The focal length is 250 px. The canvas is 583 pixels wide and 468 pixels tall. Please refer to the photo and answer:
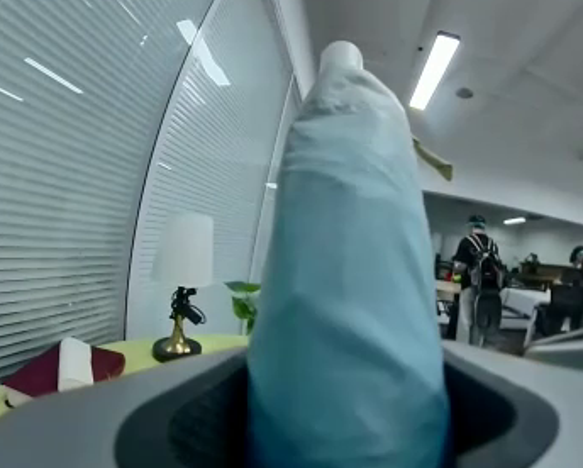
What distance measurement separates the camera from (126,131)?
63.5cm

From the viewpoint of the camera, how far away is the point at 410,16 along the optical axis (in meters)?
2.06

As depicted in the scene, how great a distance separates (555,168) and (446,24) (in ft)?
10.86

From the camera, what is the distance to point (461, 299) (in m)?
2.38

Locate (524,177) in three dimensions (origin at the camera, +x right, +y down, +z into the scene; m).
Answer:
(3.868, -0.928, 3.153)

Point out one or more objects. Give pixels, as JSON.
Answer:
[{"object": "blue fabric", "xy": [346, 360]}]

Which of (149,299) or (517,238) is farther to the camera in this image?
(517,238)

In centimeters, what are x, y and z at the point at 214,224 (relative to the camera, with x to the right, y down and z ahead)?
(-37.6, -4.3, 124.5)

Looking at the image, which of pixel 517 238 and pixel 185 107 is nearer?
pixel 185 107

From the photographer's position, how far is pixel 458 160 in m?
3.45

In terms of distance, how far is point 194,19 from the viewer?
2.338 ft

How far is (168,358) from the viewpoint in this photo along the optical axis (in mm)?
625

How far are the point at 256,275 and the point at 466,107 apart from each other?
164.51 inches

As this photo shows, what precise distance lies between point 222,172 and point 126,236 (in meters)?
0.60

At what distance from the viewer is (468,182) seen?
340.7cm

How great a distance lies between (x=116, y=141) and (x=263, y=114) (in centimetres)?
110.2

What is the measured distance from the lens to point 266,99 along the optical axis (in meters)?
1.54

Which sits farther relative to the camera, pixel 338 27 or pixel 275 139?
pixel 338 27
